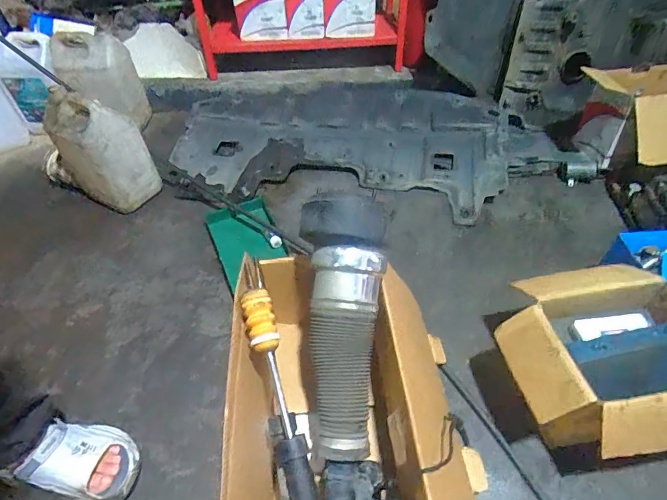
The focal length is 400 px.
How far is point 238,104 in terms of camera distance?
63.25 inches

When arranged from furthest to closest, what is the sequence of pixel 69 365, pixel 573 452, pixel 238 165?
pixel 238 165 > pixel 69 365 > pixel 573 452

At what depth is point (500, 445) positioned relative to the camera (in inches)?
30.95

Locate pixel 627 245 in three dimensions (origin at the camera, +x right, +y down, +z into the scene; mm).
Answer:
(720, -10, 981)

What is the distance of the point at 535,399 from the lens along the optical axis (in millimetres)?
690

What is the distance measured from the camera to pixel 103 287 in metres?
1.059

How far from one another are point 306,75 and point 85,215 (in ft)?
3.357

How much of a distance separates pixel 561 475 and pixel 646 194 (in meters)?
0.881

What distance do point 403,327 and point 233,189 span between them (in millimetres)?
803

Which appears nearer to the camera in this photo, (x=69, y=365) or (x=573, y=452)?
(x=573, y=452)

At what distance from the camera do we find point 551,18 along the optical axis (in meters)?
1.441

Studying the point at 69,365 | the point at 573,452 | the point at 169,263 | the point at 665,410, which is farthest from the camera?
the point at 169,263

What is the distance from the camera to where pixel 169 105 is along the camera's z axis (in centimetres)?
166.3

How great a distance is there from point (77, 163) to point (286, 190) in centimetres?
62.9

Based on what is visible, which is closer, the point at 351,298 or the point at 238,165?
the point at 351,298

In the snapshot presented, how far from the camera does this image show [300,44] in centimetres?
158.4

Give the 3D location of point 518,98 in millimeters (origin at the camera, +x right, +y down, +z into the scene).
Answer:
(718, -586, 1554)

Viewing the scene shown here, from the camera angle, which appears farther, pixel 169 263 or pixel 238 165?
pixel 238 165

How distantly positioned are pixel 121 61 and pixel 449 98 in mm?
1227

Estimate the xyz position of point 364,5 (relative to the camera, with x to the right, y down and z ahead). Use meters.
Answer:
(0.114, -0.911, 1.493)

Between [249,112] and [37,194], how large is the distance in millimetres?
853

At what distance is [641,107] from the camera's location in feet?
4.072

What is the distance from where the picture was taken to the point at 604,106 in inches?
55.42
